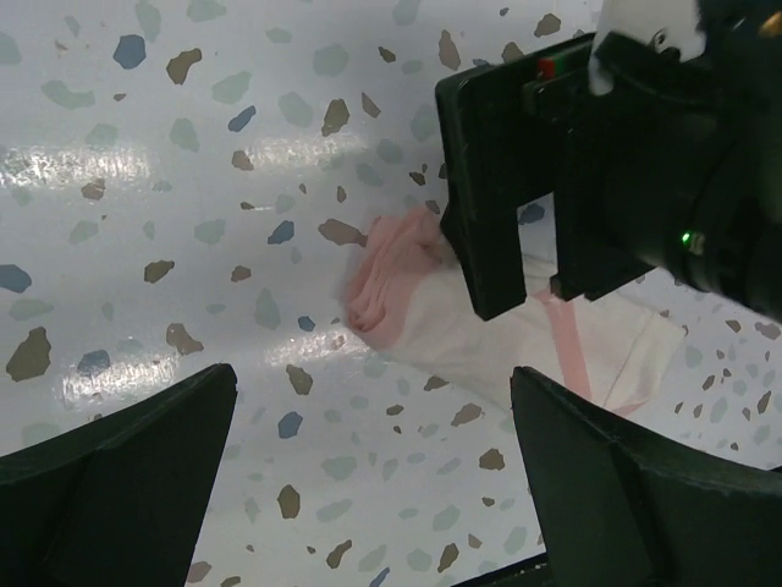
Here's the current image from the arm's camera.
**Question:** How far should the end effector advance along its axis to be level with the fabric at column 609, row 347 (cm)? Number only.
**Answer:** 10.8

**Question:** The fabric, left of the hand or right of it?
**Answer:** right

